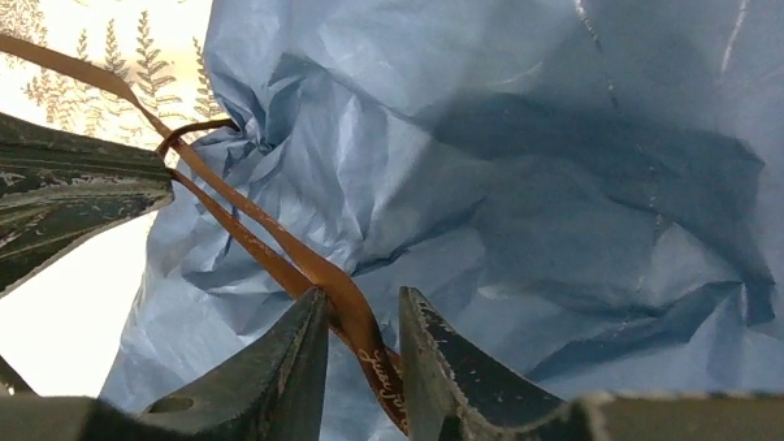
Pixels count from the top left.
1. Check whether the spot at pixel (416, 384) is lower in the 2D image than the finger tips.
yes
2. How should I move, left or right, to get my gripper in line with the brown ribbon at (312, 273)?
left
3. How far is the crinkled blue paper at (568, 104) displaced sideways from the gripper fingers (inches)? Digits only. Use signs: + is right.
1.5
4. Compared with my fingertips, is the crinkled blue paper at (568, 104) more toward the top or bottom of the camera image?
top
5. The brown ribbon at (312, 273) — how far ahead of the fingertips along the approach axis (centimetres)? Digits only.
0.8
